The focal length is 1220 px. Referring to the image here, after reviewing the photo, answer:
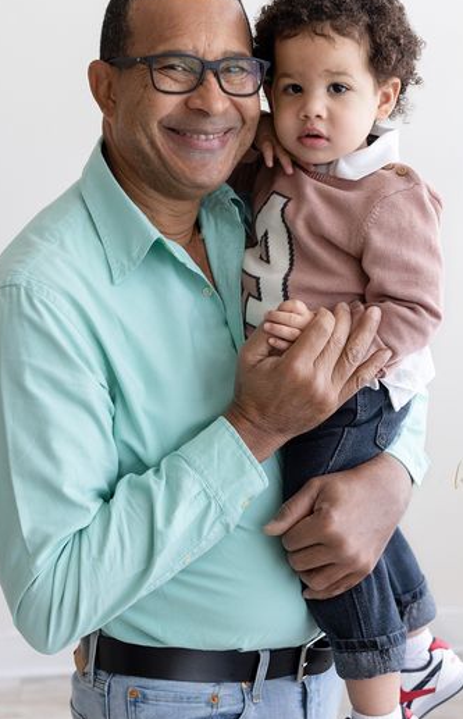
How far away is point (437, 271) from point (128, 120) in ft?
1.54

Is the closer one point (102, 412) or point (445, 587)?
point (102, 412)

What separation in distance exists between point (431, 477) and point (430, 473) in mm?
23

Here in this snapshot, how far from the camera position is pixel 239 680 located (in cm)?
146

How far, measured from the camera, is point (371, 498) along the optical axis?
1.52 metres

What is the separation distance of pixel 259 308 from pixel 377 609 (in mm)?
423

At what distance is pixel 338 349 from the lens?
1.45 m

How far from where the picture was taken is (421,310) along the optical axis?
1588 mm

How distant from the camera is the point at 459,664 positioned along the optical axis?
74.6 inches

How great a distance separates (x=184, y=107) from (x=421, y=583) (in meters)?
0.79

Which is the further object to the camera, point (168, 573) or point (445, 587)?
point (445, 587)

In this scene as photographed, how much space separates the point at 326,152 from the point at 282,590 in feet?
1.91

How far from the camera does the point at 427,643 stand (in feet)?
6.11

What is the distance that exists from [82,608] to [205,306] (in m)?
0.39

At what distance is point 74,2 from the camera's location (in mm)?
3168

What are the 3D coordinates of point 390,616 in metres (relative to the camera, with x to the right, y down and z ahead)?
(0.21, 0.34, 1.61)

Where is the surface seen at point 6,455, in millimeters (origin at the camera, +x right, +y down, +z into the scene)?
(-233, 99, 1265)

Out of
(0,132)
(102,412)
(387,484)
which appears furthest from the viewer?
(0,132)

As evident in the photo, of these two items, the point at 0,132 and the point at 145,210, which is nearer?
the point at 145,210

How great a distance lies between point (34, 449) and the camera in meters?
1.26

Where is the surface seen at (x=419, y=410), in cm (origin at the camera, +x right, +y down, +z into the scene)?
(26, 7, 171)

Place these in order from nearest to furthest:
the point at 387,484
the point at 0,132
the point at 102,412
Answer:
the point at 102,412 < the point at 387,484 < the point at 0,132

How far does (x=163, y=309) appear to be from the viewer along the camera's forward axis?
1.42 metres
